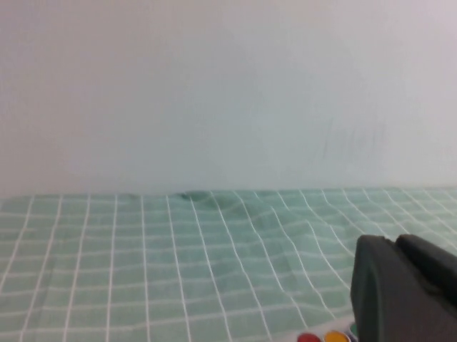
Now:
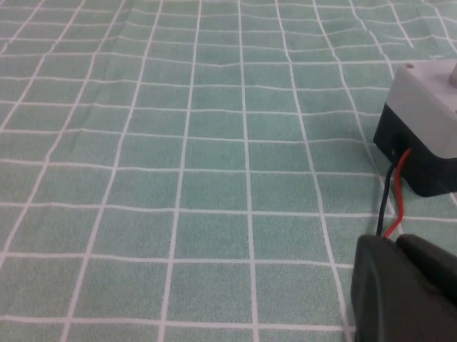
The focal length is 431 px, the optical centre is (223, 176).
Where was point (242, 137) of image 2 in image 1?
out of view
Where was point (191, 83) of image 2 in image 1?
out of view
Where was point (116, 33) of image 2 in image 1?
[39, 297]
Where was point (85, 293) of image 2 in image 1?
out of view
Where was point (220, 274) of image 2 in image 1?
out of view
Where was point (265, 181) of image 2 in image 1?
out of view
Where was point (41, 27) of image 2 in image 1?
out of view
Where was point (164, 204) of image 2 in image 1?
out of view
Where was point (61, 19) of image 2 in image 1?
out of view
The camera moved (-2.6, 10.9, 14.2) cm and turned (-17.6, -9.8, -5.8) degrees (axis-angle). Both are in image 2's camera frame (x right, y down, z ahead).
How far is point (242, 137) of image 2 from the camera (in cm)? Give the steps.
Match in image 1: out of view, so can't triangulate
Depth by eye ≈ 34.5 cm
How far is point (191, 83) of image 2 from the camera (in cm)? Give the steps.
Match in image 1: out of view, so can't triangulate
Depth by eye ≈ 40.1 cm
